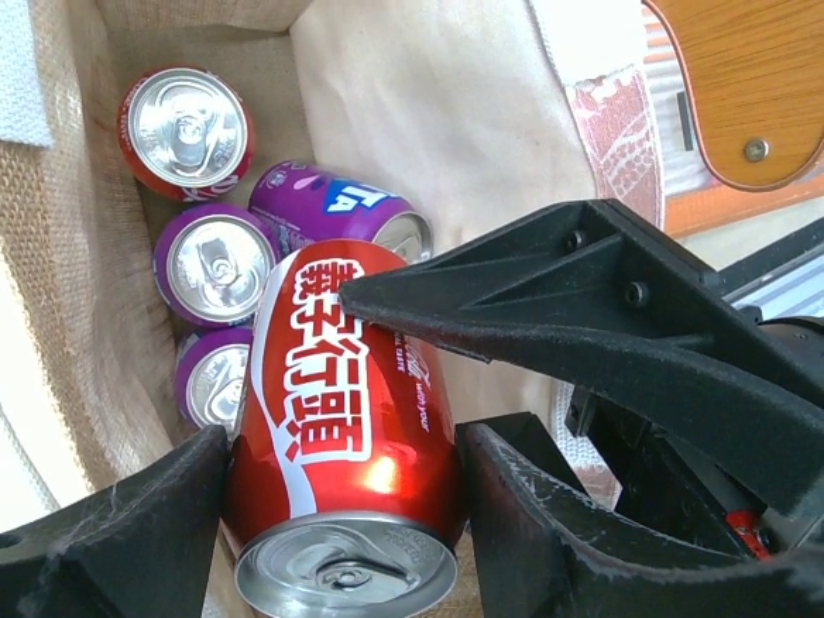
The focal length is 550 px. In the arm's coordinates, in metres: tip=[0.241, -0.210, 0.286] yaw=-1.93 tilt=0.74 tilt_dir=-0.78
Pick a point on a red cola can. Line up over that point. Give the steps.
Red cola can: pixel (346, 501)
Where the gripper would land: (349, 435)
Gap right in the picture ≈ -0.012 m
Gap up in the picture ≈ -0.002 m
Picture right, in the arm's axes = (cos(yaw), sin(yaw)) = (cos(-1.93), sin(-1.93)) = (-0.352, -0.936)
Picture up, in the arm's axes = (-sin(yaw), cos(yaw)) = (0.936, -0.352)
Move = gap right * picture right + gap up * picture up = -0.012 * (-0.352, -0.936) + (-0.002) * (0.936, -0.352) = (0.002, 0.012) m
Goal = tip + move = (0.241, -0.210) + (0.002, 0.012) = (0.243, -0.198) m
Length of the move = sqrt(0.002^2 + 0.012^2) = 0.012 m
Already lined up (within 0.02 m)? 0.012 < 0.02, so yes
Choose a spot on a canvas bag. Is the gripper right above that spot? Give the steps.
Canvas bag: pixel (436, 102)
Where the gripper would land: (349, 435)
Gap right in the picture ≈ 0.084 m
Gap up in the picture ≈ 0.120 m
Picture right, in the arm's axes = (cos(yaw), sin(yaw)) = (cos(-1.93), sin(-1.93)) = (-0.352, -0.936)
Picture up, in the arm's axes = (-sin(yaw), cos(yaw)) = (0.936, -0.352)
Move = gap right * picture right + gap up * picture up = 0.084 * (-0.352, -0.936) + 0.120 * (0.936, -0.352) = (0.083, -0.121) m
Goal = tip + move = (0.241, -0.210) + (0.083, -0.121) = (0.324, -0.331) m
Length of the move = sqrt(0.083^2 + (-0.121)^2) = 0.147 m
Lined up (within 0.02 m)? 0.147 >= 0.02, so no
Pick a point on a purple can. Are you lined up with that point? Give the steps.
Purple can: pixel (308, 205)
Where the gripper would land: (349, 435)
Gap right in the picture ≈ 0.037 m, ignoring height (the point only appears left of the landing spot because of the viewpoint)
Gap up in the picture ≈ 0.075 m
Picture right, in the arm's axes = (cos(yaw), sin(yaw)) = (cos(-1.93), sin(-1.93)) = (-0.352, -0.936)
Picture up, in the arm's axes = (-sin(yaw), cos(yaw)) = (0.936, -0.352)
Move = gap right * picture right + gap up * picture up = 0.037 * (-0.352, -0.936) + 0.075 * (0.936, -0.352) = (0.057, -0.061) m
Goal = tip + move = (0.241, -0.210) + (0.057, -0.061) = (0.298, -0.271) m
Length of the move = sqrt(0.057^2 + (-0.061)^2) = 0.083 m
Lined up (within 0.02 m)? 0.083 >= 0.02, so no
